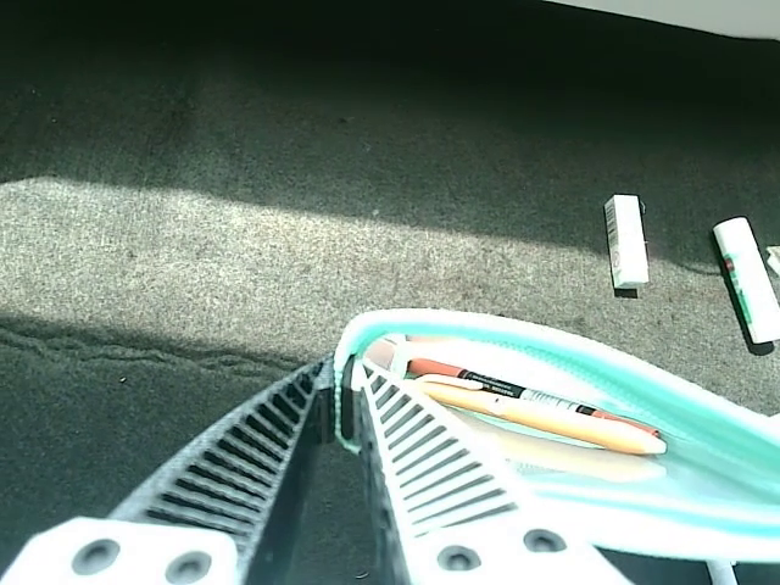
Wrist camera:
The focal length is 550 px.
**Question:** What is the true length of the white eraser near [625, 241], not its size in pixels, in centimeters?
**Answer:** 6.2 cm.

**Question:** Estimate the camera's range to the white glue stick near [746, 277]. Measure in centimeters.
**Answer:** 33.6 cm.

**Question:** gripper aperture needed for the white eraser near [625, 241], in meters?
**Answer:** 0.022 m.

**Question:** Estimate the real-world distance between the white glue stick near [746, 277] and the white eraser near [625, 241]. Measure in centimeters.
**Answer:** 7.6 cm.

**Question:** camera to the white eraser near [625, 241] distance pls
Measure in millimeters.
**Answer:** 336 mm.

